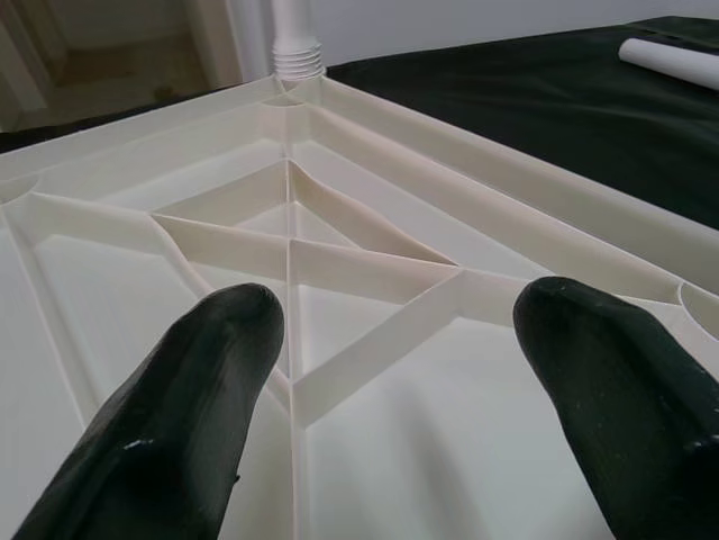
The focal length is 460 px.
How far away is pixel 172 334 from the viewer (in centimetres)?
7.3

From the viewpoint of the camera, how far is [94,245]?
0.230 m

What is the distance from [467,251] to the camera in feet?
0.725

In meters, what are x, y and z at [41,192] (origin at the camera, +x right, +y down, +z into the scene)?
(-0.169, -0.040, 0.241)

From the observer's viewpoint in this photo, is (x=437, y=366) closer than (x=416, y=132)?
Yes

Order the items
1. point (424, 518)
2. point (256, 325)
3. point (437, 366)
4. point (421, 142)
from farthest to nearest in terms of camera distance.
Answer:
point (421, 142) → point (437, 366) → point (424, 518) → point (256, 325)

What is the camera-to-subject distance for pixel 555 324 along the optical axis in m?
0.085

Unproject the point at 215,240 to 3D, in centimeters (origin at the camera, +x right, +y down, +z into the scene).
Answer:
(-6.8, -1.3, 21.5)

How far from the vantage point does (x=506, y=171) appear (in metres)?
0.245

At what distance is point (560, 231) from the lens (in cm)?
20.4

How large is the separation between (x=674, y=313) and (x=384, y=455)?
0.117 meters

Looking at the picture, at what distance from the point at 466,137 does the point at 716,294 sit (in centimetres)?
14.3

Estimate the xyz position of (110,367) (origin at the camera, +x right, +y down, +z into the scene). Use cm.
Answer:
(-9.1, 3.6, 16.6)

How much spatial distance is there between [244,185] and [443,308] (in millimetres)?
133

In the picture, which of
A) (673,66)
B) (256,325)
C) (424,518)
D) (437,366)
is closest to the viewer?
(256,325)

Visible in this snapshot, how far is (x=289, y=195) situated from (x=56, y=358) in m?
0.138

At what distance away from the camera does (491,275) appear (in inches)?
7.09

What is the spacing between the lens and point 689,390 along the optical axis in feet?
0.197

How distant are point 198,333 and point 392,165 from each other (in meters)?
0.222

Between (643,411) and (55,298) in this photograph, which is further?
(55,298)

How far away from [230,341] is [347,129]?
25.2cm

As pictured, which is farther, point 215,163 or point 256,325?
point 215,163

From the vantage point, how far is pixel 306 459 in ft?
0.473
